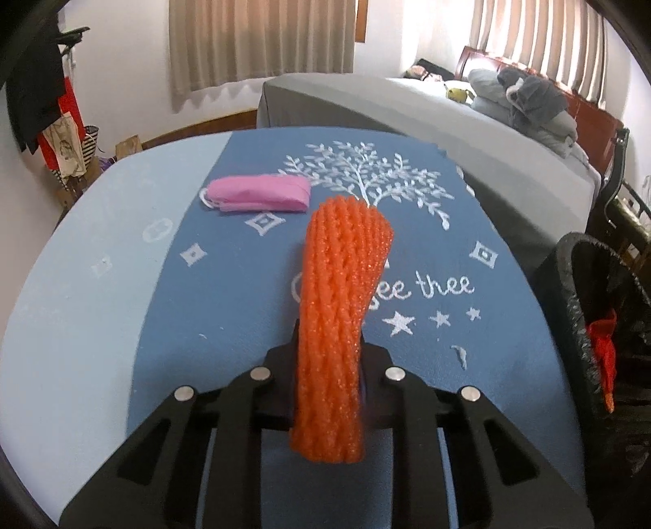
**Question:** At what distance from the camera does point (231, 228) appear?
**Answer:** Point (231, 228) sits about 0.194 m away.

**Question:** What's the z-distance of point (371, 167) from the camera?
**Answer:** Looks like 0.273 m.

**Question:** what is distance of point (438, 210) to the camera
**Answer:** Maybe 0.227 m.

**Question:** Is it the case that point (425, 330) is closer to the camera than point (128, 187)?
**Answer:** yes

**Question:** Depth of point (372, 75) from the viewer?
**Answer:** Around 1.978 m.

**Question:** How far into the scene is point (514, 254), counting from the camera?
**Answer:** It's about 0.427 m away.

